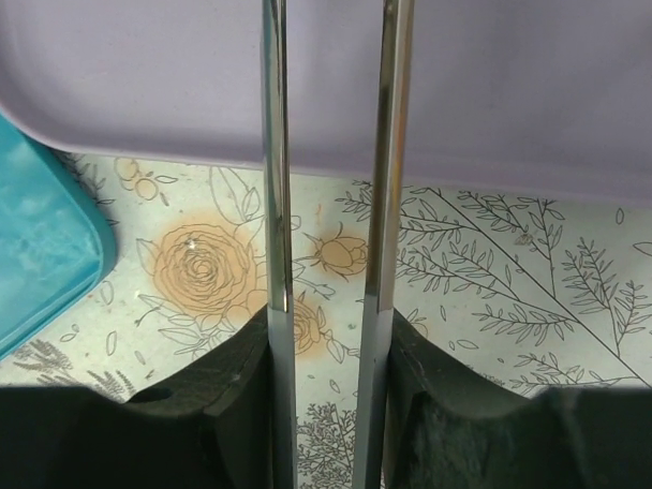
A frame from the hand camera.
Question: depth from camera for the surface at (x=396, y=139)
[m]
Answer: 0.096 metres

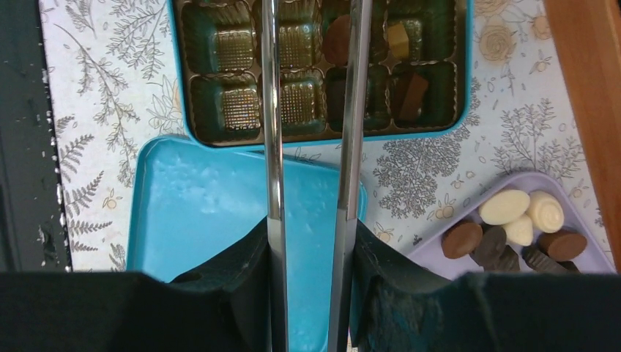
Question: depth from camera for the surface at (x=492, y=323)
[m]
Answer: 0.030 metres

